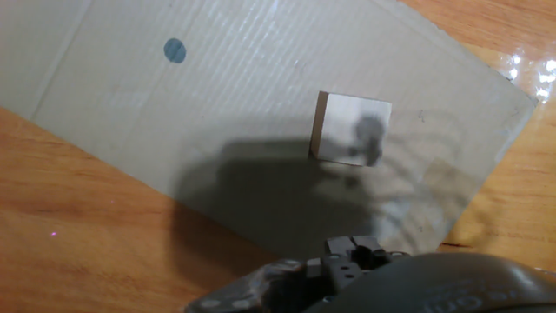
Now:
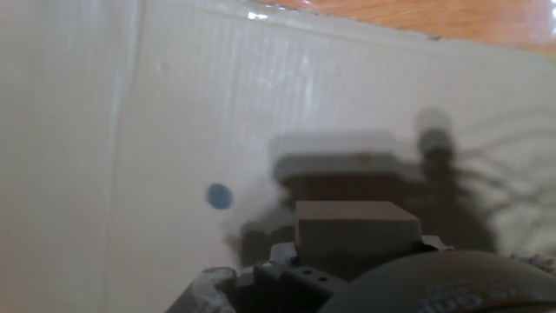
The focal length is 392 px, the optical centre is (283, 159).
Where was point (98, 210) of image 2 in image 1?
[68, 21]
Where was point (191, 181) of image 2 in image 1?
[156, 28]
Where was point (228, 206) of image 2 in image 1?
[180, 61]
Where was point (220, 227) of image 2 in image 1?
[166, 76]
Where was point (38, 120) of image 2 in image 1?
out of view
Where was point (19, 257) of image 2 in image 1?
out of view
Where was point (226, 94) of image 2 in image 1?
out of view
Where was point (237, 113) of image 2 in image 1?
out of view
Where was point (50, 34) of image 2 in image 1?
out of view
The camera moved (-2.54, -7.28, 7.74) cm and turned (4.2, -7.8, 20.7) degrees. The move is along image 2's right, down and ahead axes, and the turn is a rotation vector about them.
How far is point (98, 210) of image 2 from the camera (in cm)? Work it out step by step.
In image 1: (68, 21)
Lens distortion: small
Corrected for the turn = (68, 21) rotated by (-4.2, 7.8, -20.7) degrees = (108, 128)
Shift in y = 128 - 210 = -82 px
Pixels from centre = 128 - 159 = -31 px
Depth = (focal length * move down - pixels from centre * move ahead) / shift = (392 * (-7.28) - (-31) * 7.74) / (-82) = (-2853.76 - (-239.94)) / (-82) = -2613.82 / (-82) = 31.9 cm
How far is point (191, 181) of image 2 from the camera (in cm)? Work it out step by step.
In image 1: (156, 28)
Lens distortion: small
Corrected for the turn = (156, 28) rotated by (-4.2, 7.8, -20.7) degrees = (183, 104)
Shift in y = 104 - 181 = -77 px
Pixels from centre = 104 - 159 = -55 px
Depth = (focal length * move down - pixels from centre * move ahead) / shift = (392 * (-7.28) - (-55) * 7.74) / (-77) = (-2853.76 - (-425.7)) / (-77) = -2428.06 / (-77) = 31.5 cm
